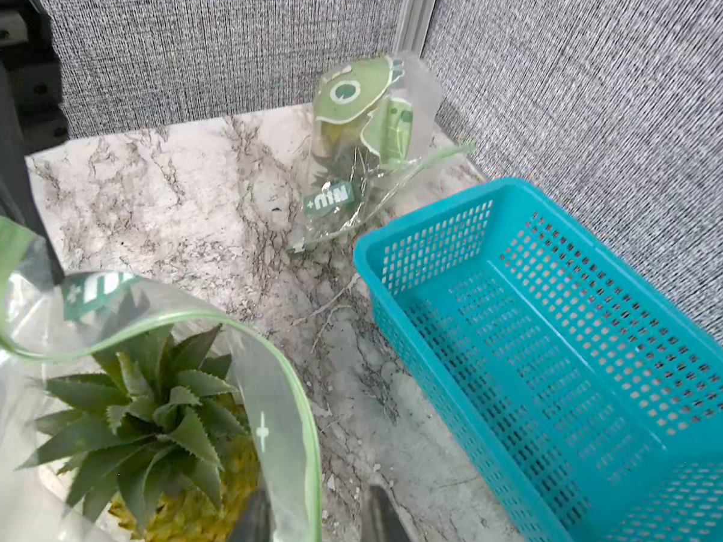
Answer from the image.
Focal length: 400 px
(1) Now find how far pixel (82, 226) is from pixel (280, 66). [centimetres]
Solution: About 44.9 cm, straight-line.
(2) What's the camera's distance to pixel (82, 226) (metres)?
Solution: About 0.509 m.
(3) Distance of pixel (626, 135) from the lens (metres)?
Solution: It's roughly 0.543 m from the lens.
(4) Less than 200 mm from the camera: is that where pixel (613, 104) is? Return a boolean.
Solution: false
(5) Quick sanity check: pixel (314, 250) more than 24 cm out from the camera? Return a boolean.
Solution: true
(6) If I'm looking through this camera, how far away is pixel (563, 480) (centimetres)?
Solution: Somewhere near 42.7 cm.
